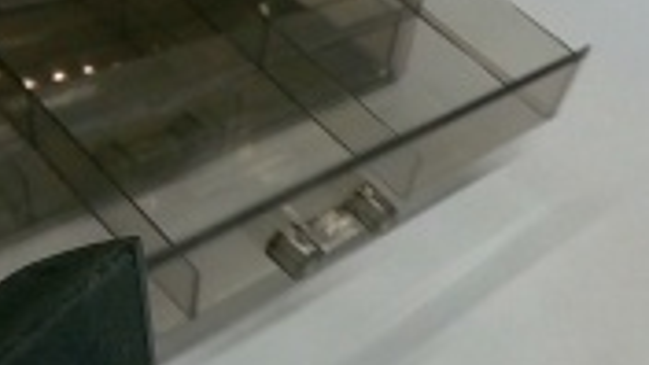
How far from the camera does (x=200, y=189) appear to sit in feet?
0.89

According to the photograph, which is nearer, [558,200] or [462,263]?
[462,263]

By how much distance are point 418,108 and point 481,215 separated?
0.06 meters

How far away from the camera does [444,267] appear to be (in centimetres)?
25.9

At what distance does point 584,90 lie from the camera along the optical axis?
0.35 meters

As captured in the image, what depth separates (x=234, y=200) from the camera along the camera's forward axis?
0.27m

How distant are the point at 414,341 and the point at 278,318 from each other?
40 mm

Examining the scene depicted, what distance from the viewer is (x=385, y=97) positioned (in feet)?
1.05

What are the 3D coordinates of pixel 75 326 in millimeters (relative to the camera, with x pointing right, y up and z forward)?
(-22, -13, 77)

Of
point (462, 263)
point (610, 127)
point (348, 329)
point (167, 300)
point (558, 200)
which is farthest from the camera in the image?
point (610, 127)

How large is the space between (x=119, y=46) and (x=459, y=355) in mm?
132

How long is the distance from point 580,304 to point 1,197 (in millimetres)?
175

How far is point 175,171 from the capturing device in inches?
10.59

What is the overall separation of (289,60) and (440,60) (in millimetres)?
58

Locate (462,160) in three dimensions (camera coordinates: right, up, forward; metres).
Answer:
(0.042, 0.007, 0.241)

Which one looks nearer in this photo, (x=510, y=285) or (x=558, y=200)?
(x=510, y=285)

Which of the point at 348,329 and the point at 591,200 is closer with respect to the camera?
the point at 348,329

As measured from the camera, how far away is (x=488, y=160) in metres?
0.30

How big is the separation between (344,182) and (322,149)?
0.316ft

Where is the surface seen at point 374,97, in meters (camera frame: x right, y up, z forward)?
(0.021, 0.033, 0.320)

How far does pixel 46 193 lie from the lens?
242 millimetres

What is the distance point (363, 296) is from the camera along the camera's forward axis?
0.25 metres

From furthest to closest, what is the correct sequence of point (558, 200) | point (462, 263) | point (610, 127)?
point (610, 127) → point (558, 200) → point (462, 263)
